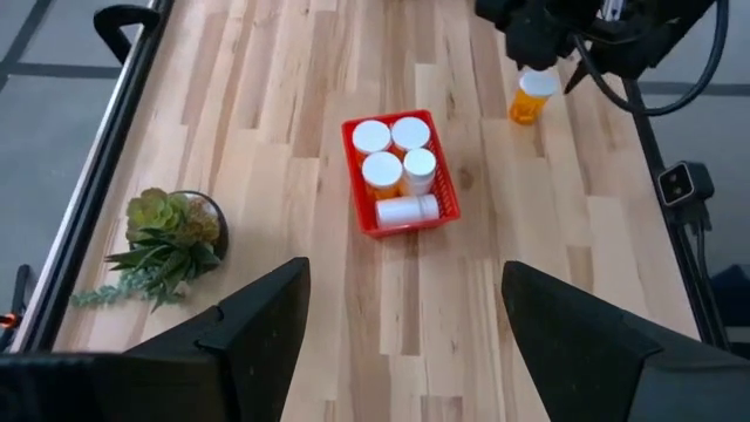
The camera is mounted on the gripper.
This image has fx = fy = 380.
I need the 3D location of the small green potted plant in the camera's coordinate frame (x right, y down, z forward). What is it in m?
(-0.190, 0.020, 0.360)

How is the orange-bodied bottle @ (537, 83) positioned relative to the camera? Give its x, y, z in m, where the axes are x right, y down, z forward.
(0.207, -0.170, 0.489)

